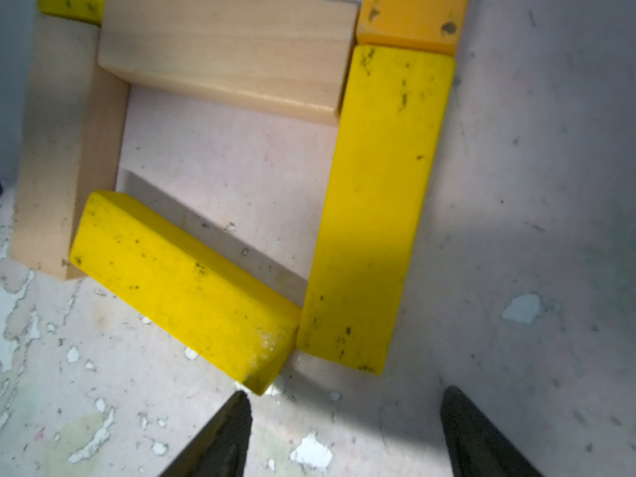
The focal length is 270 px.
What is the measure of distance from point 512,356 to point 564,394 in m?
0.020

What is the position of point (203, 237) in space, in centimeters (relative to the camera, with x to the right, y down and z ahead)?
(-4.6, 0.0, 11.4)

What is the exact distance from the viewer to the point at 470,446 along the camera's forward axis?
0.223 feet

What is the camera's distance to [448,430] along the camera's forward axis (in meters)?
0.083

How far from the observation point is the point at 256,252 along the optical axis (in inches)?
4.26

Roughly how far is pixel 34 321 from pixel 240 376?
119 millimetres

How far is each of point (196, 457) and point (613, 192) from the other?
0.138 metres

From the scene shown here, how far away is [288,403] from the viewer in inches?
4.26

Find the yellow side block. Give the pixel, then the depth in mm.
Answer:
[376,207], 81 mm

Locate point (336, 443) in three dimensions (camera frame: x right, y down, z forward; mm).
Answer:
(8, 76, 104)

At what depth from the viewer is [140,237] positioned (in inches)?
4.06

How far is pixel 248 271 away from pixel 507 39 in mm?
116

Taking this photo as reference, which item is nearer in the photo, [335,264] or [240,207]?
[335,264]

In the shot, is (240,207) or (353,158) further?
(240,207)

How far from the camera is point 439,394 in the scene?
93 mm

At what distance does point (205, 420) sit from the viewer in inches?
4.67

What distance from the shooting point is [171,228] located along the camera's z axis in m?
0.112
